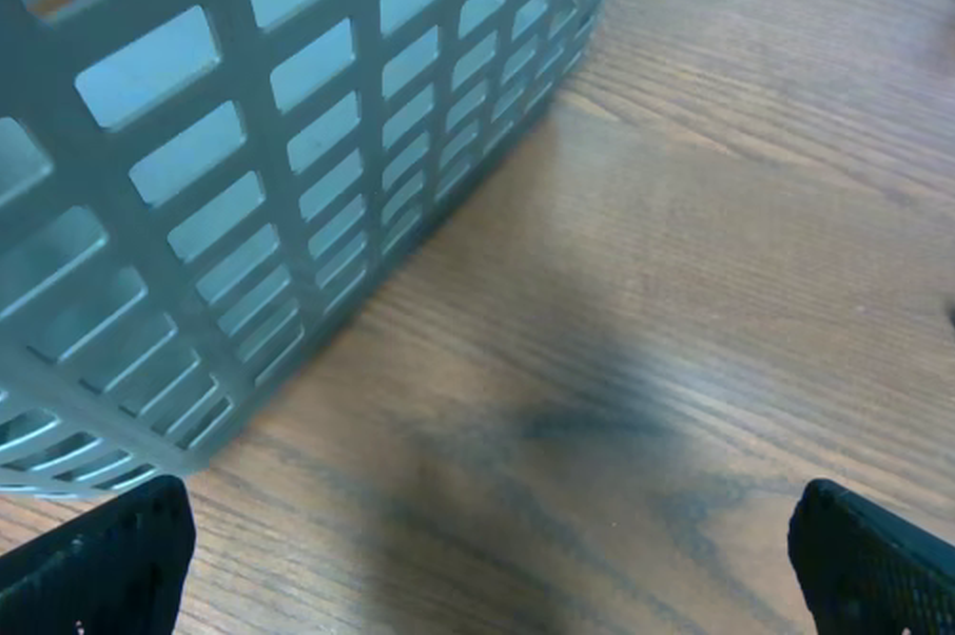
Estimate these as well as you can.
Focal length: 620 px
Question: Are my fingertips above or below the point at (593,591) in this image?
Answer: Above.

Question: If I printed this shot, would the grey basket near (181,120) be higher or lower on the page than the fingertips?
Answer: Higher.

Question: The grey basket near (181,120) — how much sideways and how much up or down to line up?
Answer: Left 59 mm / up 50 mm.

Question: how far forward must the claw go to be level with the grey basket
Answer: Approx. 51 mm.

